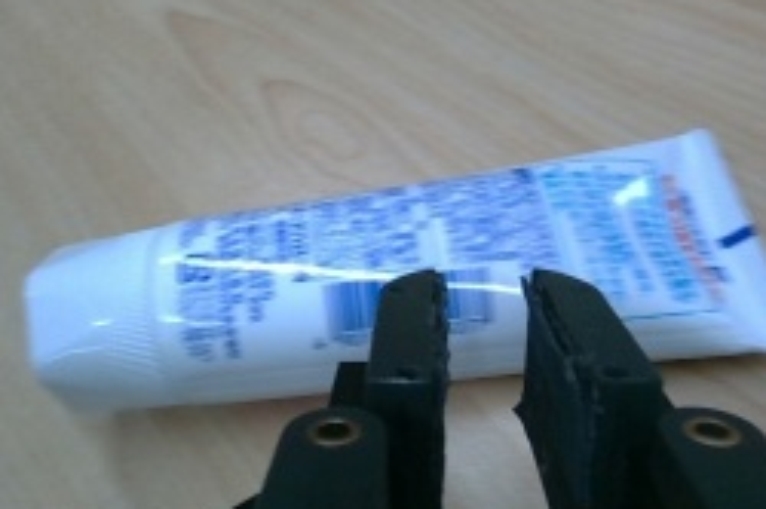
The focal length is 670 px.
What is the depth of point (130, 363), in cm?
13.4
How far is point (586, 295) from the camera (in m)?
0.09
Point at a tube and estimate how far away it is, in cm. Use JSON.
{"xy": [479, 237], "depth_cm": 13.6}
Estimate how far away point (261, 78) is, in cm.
20.9
